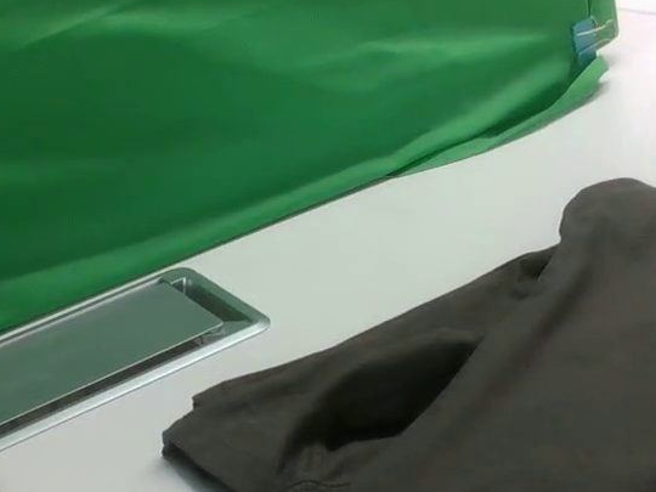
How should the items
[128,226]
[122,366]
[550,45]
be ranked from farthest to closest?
[550,45] > [128,226] > [122,366]

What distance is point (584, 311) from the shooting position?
0.544 meters

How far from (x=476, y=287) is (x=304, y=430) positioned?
0.542 ft

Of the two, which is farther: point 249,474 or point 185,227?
point 185,227

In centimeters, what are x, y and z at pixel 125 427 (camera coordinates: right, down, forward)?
(-10.5, 9.4, 55.8)

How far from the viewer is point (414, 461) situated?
44.8 centimetres

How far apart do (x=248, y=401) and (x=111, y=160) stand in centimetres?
22.4

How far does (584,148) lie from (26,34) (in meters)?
0.399

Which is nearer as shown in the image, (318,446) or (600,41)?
(318,446)

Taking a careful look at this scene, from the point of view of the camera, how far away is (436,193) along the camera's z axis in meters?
0.773

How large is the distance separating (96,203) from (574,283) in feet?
1.011

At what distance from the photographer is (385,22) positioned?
2.618 ft

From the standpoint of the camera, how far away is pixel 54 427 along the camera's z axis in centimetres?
56.7

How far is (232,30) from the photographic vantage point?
72.6cm

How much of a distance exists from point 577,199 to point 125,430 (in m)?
0.289

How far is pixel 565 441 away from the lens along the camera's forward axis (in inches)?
17.59

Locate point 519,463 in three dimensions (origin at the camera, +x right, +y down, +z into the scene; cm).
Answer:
(7.6, 8.7, 43.8)

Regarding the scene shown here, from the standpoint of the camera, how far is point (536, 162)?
797 mm

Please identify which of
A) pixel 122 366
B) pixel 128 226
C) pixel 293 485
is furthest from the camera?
pixel 128 226

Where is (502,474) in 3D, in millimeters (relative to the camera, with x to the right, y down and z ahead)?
(68, 90, 430)

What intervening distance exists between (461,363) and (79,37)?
0.318 meters

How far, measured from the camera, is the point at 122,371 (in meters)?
0.607

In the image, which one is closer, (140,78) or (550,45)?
(140,78)
